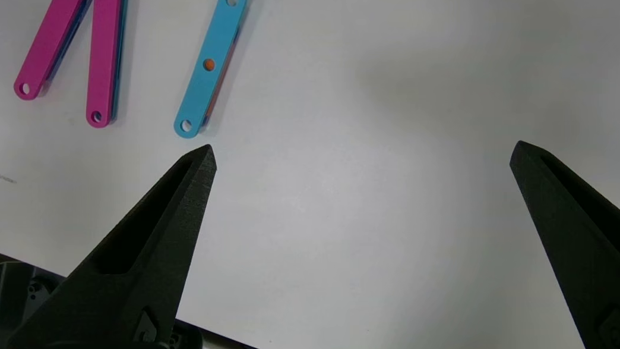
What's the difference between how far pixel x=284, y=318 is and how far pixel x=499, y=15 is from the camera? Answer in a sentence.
The extra depth of pixel x=284, y=318 over pixel x=499, y=15 is 71 mm.
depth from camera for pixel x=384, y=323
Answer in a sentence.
Along the camera's viewing axis, pixel x=384, y=323 is 317 mm out.
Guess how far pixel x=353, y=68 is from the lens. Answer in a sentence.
From the lens, pixel x=353, y=68 is about 288 mm away.
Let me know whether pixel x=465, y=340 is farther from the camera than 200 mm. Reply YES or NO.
YES
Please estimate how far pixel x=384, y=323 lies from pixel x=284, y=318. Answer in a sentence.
The distance separating pixel x=384, y=323 and pixel x=284, y=318 is roughly 85 mm.
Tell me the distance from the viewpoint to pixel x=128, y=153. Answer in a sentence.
In this image, the depth of pixel x=128, y=153 is roughly 337 mm.
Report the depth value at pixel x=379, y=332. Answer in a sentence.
Seen from the camera, pixel x=379, y=332 lies at a depth of 319 mm.
